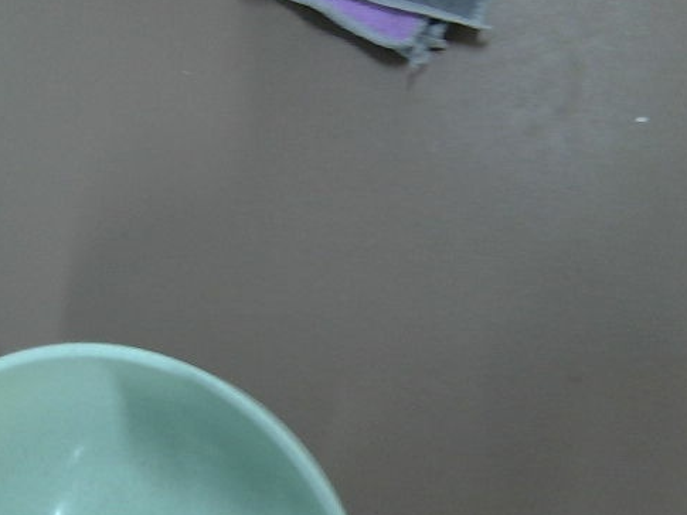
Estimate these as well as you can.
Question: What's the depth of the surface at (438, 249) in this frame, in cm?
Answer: Depth: 30.7 centimeters.

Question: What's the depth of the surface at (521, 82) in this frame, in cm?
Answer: Depth: 31.8 centimeters.

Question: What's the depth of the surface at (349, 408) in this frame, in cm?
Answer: Depth: 29.7 centimeters.

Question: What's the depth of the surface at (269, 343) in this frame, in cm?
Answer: Depth: 31.0 centimeters.

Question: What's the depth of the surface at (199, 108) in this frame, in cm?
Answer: Depth: 34.2 centimeters.

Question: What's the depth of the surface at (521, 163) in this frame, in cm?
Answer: Depth: 31.0 centimeters.

